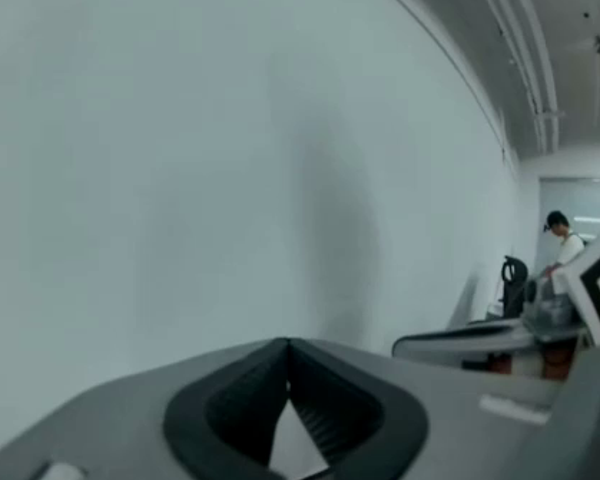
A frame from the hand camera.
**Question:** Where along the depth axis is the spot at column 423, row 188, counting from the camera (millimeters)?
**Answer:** Along the camera's viewing axis, the spot at column 423, row 188 is 721 mm out.

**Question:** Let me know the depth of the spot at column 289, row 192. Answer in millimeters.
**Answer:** The camera sees the spot at column 289, row 192 at a depth of 438 mm.

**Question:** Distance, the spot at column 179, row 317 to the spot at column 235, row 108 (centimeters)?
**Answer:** The spot at column 179, row 317 and the spot at column 235, row 108 sit about 40.5 cm from each other.

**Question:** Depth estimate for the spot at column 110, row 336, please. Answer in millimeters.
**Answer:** Measured from the camera, the spot at column 110, row 336 is 282 mm away.

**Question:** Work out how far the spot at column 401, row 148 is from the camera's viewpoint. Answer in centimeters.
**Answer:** Seen from the camera, the spot at column 401, row 148 lies at a depth of 63.2 cm.

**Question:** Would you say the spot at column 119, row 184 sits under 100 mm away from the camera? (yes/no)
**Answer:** no

